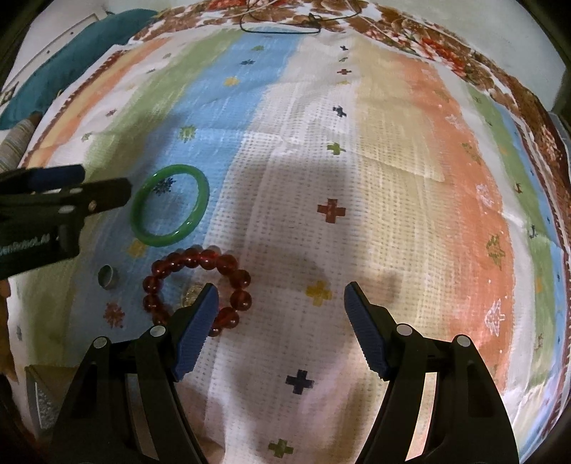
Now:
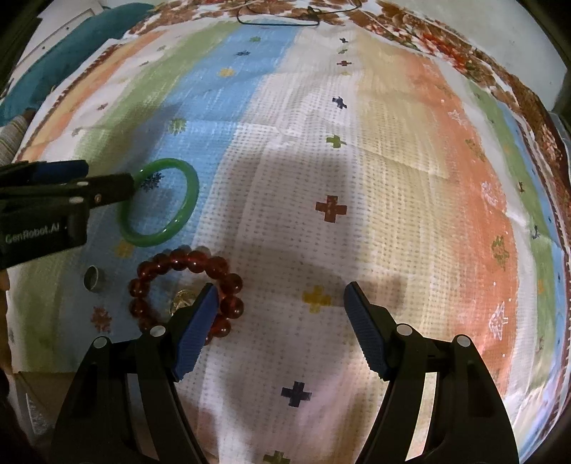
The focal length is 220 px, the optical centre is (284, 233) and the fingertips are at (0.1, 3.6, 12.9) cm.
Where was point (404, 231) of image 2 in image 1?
[400, 231]
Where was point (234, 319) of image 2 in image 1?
[243, 311]
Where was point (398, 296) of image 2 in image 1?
[394, 291]
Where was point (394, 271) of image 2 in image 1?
[391, 268]
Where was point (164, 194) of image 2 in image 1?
[176, 198]
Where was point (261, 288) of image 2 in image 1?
[268, 283]
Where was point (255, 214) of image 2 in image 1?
[262, 216]
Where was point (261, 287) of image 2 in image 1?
[267, 282]
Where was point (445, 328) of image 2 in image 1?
[441, 323]
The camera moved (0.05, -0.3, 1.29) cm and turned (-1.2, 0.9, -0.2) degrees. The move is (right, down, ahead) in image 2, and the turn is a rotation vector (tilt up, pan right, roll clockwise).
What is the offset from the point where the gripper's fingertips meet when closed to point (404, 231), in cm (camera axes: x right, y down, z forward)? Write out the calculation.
In image 1: (400, 231)
Lens distortion: too large to triangulate
Depth ≈ 13.8 cm
Right of the camera ≈ 8.4 cm
Down from the camera ≈ -0.1 cm
From the fingertips = (right, down, depth) - fingertips = (8.4, -0.1, 13.8) - (0.1, 3.6, 12.9) = (8.3, -3.7, 0.9) cm
Between the fingers? no
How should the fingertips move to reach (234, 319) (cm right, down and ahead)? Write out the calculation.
In image 1: (243, 311)
Lens distortion: too large to triangulate
Depth ≈ 11.6 cm
Right of the camera ≈ -2.9 cm
Down from the camera ≈ 4.9 cm
From the fingertips = (right, down, depth) - fingertips = (-2.9, 4.9, 11.6) - (0.1, 3.6, 12.9) = (-3.0, 1.3, -1.3) cm
Between the fingers? maybe
